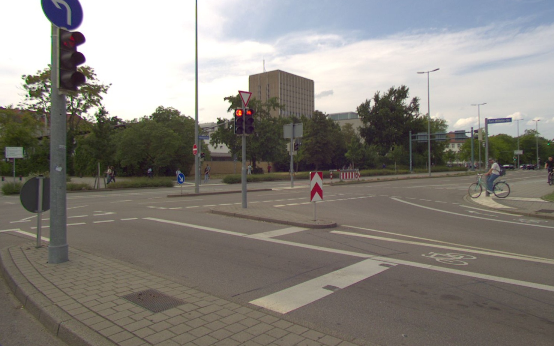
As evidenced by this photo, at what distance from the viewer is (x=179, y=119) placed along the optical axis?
39864 mm

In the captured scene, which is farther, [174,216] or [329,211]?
[329,211]

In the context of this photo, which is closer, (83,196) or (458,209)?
(458,209)

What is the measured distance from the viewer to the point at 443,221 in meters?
10.7

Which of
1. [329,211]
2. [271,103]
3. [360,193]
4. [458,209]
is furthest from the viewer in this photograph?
[271,103]

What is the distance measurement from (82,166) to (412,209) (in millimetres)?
48460

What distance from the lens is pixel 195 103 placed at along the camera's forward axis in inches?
834

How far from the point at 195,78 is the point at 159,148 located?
1917cm

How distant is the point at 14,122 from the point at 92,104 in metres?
14.0

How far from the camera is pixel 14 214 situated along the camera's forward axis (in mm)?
13017

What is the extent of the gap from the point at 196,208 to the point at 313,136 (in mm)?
57649

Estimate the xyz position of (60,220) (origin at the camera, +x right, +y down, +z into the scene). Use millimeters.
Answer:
(-6052, 1286, 10611)

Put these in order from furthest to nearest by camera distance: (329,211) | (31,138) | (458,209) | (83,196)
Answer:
1. (31,138)
2. (83,196)
3. (458,209)
4. (329,211)

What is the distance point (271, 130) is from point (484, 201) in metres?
40.4

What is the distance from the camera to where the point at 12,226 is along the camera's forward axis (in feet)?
31.5

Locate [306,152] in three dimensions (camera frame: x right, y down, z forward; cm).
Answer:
(542, -364, 6795)

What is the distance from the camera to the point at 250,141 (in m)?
50.3

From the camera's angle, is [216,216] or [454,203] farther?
[454,203]

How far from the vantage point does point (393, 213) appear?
12562 millimetres

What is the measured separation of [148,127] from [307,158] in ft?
111

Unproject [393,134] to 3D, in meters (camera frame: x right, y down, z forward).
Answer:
(24.58, -7.97, 78.63)

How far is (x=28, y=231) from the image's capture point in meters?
8.76

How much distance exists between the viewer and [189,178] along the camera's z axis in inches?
1901
